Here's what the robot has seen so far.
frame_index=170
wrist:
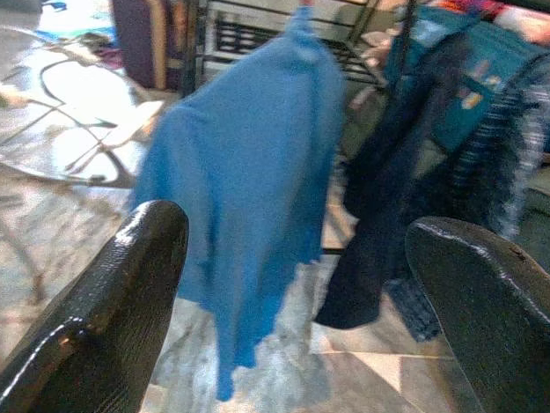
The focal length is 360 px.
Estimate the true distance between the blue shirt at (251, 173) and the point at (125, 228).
~28.5 cm
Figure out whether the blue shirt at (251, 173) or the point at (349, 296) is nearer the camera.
the blue shirt at (251, 173)
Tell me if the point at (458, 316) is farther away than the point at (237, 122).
no
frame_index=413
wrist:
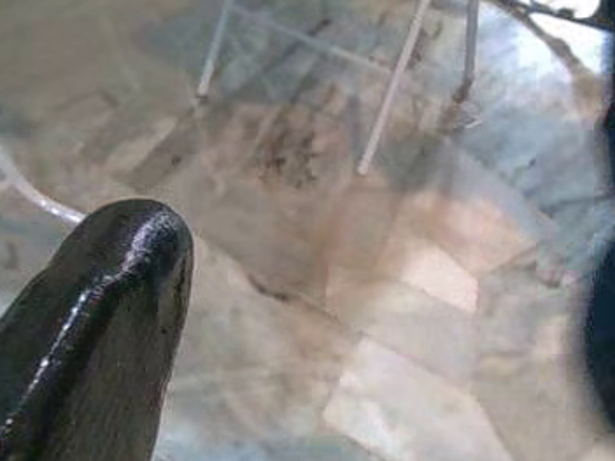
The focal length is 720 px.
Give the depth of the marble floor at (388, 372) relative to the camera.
~95.5 cm
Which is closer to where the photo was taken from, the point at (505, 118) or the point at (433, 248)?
the point at (433, 248)
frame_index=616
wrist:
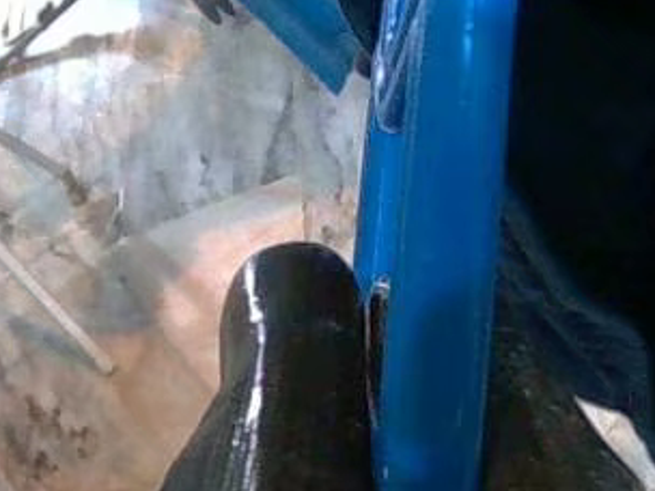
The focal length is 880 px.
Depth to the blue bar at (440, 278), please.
~6.0 cm
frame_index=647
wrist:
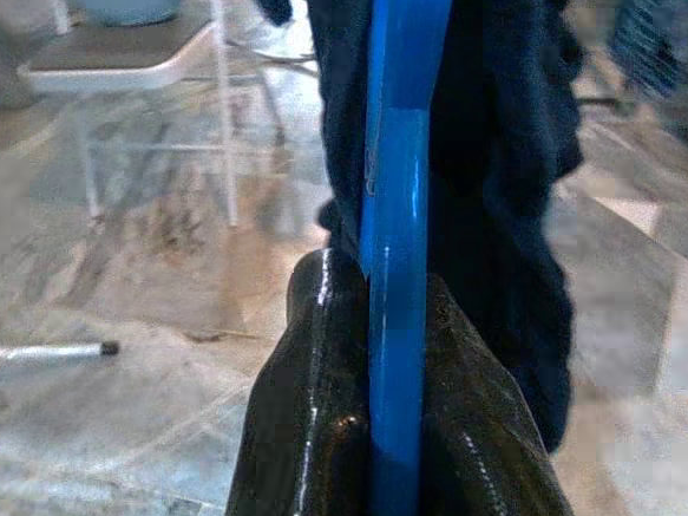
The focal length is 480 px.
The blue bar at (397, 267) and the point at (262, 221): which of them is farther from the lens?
the point at (262, 221)
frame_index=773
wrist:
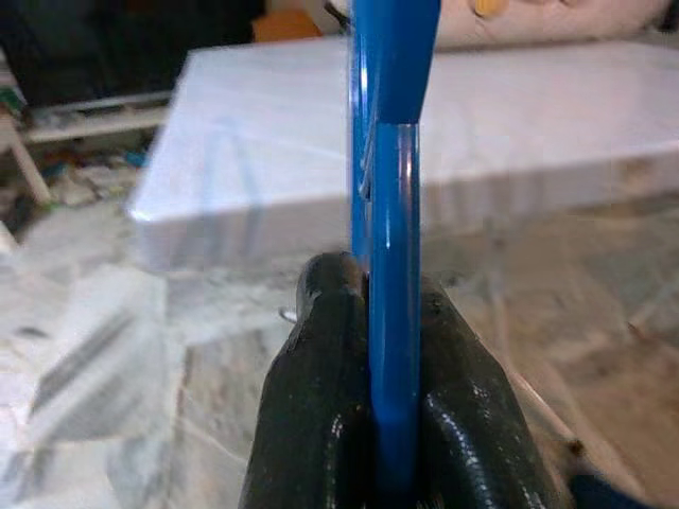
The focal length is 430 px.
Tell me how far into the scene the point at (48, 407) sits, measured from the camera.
~100.6 cm
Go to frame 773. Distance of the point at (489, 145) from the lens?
~38.1 cm
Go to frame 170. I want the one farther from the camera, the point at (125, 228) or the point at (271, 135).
the point at (271, 135)
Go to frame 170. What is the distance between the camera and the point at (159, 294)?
~7.7 cm
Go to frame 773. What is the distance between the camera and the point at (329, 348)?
~6.4 cm
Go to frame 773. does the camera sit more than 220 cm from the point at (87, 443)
no
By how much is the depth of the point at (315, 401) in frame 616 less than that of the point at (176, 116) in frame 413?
127.9 cm
